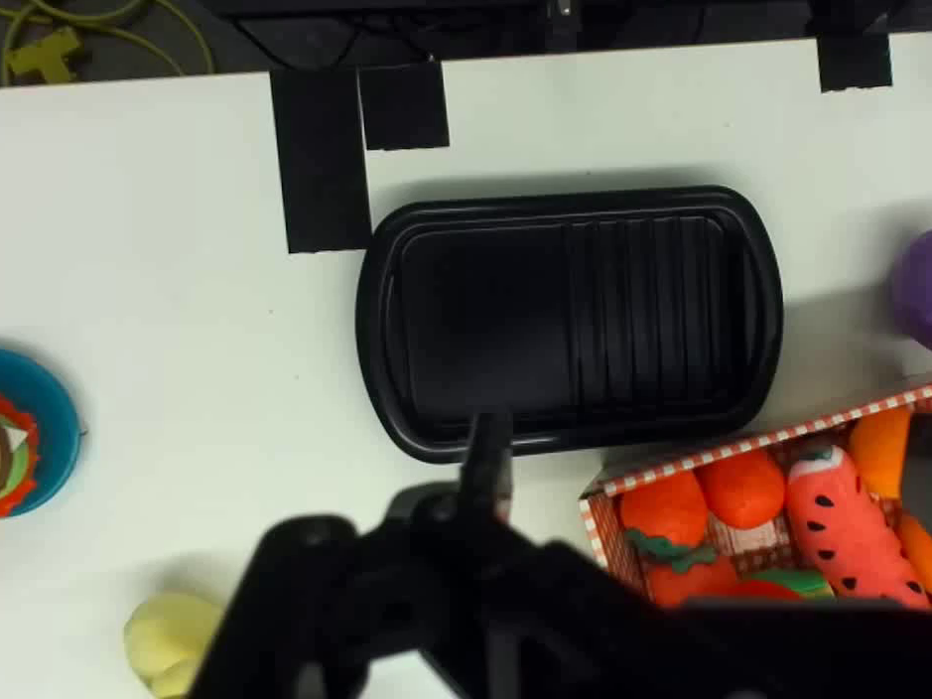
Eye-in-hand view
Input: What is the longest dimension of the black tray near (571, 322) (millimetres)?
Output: ~262 mm
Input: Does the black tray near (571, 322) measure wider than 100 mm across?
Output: Yes
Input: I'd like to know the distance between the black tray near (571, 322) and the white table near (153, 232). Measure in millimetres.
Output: ~253 mm
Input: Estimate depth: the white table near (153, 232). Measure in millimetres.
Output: ~426 mm
